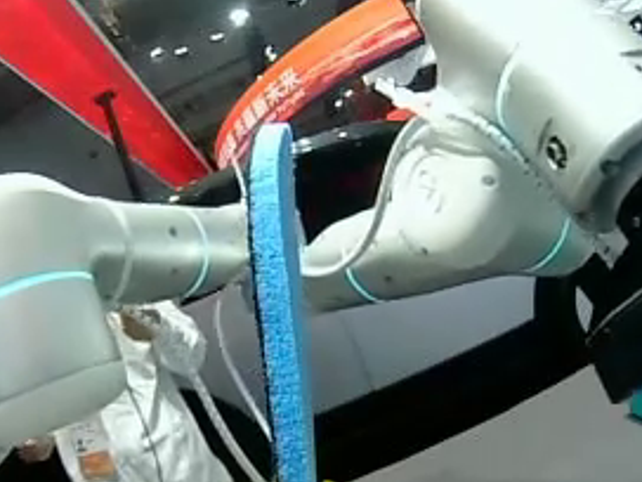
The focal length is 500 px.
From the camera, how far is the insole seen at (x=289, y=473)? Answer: 8.6 cm
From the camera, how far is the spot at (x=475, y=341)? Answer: 262.6 cm
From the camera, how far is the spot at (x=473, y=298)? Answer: 263.9 cm
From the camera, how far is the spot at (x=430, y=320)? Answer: 262.5 cm
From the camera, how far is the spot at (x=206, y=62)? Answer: 658.5 cm
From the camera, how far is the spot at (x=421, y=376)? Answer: 261.2 cm
